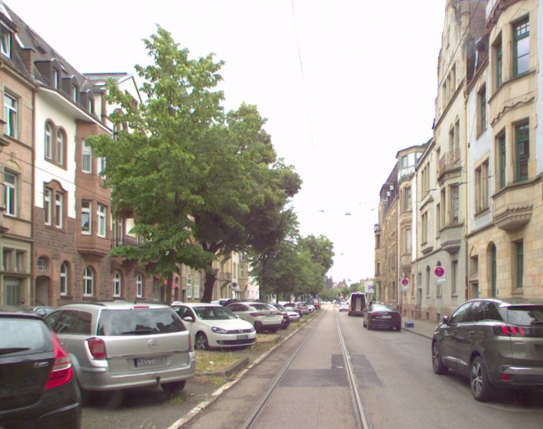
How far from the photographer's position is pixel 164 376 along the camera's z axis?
21.9ft

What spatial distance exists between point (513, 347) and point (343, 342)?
10.7 metres

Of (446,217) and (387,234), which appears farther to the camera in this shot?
(387,234)

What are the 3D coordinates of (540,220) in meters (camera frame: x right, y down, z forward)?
(8.77, 0.17, 14.61)

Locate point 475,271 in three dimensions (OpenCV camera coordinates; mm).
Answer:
(10071, 2721, 22094)

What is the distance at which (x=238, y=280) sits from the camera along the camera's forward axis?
7663cm

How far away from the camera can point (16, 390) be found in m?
4.06

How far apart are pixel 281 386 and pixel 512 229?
42.0 ft

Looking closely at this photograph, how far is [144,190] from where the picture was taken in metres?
14.7

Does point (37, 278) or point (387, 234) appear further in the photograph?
point (387, 234)

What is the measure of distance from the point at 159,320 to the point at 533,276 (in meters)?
13.1

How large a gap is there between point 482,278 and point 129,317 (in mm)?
17624

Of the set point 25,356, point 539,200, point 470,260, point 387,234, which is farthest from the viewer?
point 387,234

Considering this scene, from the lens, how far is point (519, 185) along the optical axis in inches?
619

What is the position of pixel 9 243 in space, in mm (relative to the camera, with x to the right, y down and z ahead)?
(-12162, 1535, 23967)

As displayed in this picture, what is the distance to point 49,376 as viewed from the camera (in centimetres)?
431

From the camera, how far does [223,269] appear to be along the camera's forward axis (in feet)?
220

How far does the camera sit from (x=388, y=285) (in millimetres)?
53697

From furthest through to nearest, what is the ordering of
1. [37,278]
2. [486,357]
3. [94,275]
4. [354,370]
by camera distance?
[94,275]
[37,278]
[354,370]
[486,357]

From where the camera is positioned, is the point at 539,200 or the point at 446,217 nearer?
the point at 539,200

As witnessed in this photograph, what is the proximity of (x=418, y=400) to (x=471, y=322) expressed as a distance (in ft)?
5.86

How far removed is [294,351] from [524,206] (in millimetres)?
9018

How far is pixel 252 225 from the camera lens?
2094 centimetres
